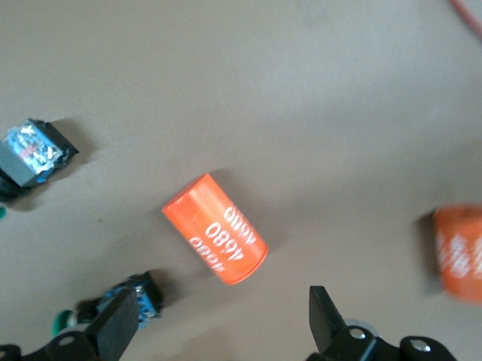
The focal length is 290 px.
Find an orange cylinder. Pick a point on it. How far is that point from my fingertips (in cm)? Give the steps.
Where the fingertips would meet: at (225, 293), depth ≈ 16.4 cm
Orange cylinder: at (203, 213), depth ≈ 21.4 cm
Ahead = object depth - fingertip depth = 21.4 - 16.4 = 5.0 cm
Right of the fingertips ≈ -1.9 cm
Down from the fingertips ≈ -4.0 cm
Straight-line distance = √(ahead² + right² + down²) = √(5.0² + (-1.9)² + (-4.0)²) = 6.7 cm
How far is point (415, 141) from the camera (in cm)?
27.0
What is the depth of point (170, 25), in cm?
22.9
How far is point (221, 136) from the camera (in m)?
0.248
